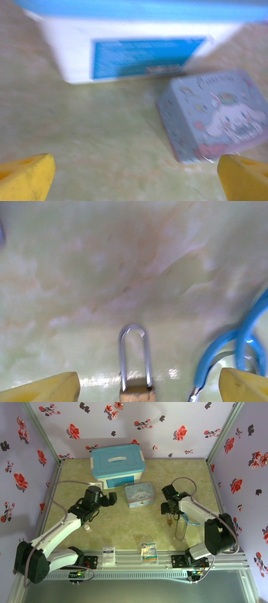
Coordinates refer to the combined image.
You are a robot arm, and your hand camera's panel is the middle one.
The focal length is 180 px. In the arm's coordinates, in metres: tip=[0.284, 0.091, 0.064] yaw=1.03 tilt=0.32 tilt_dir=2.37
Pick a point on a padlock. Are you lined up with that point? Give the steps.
Padlock: pixel (137, 401)
Spot straight below the gripper: (143, 344)
Error right in the picture: about -0.007 m
Error up in the picture: about -0.045 m
Picture right, in the arm's axes = (cos(yaw), sin(yaw)) = (cos(1.03), sin(1.03)) = (0.515, 0.857)
Picture up, in the arm's axes = (-sin(yaw), cos(yaw)) = (-0.857, 0.515)
Move = error right * picture right + error up * picture up = -0.007 * (0.515, 0.857) + (-0.045) * (-0.857, 0.515) = (0.035, -0.029) m
New position = tip + move = (0.284, 0.091) + (0.035, -0.029) = (0.319, 0.062) m
Distance to move = sqrt(0.035^2 + (-0.029)^2) = 0.045 m
Lined up (within 0.02 m)? 0.045 >= 0.02, so no
